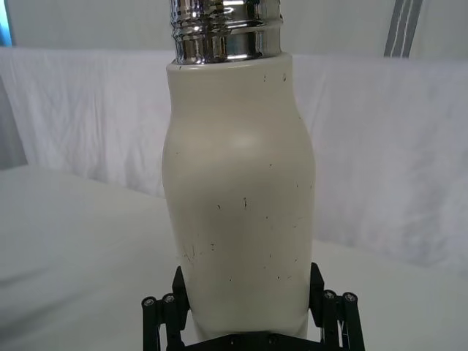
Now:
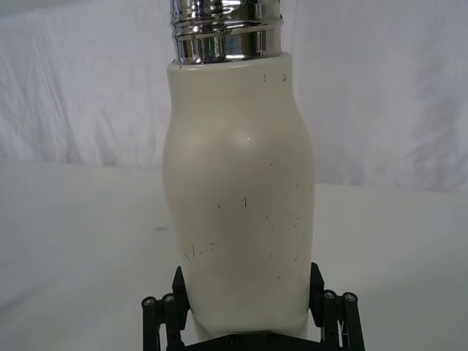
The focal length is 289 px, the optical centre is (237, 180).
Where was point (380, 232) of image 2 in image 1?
[370, 294]
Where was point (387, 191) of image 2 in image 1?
[380, 257]
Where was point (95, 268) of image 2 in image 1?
[122, 285]
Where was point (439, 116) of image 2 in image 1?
[431, 201]
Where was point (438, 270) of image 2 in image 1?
[414, 336]
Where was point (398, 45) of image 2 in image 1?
[403, 138]
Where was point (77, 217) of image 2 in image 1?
[105, 235]
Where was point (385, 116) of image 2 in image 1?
[386, 192]
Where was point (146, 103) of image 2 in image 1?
hidden
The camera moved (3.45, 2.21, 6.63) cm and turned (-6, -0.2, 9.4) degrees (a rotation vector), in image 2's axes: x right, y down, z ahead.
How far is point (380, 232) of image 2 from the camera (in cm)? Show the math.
Same point in image 1: (370, 294)
Lens distortion: small
With the camera's turn undone = (370, 294) rotated by (6, 0.2, -9.4) degrees = (381, 238)
Shift in y = 238 - 232 = 6 px, too small to triangulate
Depth by eye ≈ 33.7 cm
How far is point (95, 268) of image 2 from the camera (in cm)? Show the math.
Same point in image 1: (122, 285)
Lens distortion: small
With the camera's turn undone = (122, 285) rotated by (6, 0.2, -9.4) degrees = (143, 268)
Shift in x = 143 - 95 = 48 px
Pixels from centre = 143 - 237 = -94 px
Depth = (focal length * move right - pixels from centre * move ahead) / shift = (289 * 3.45 - (-94) * 6.63) / 48 = (997.05 - (-623.22)) / 48 = 1620.27 / 48 = 33.8 cm
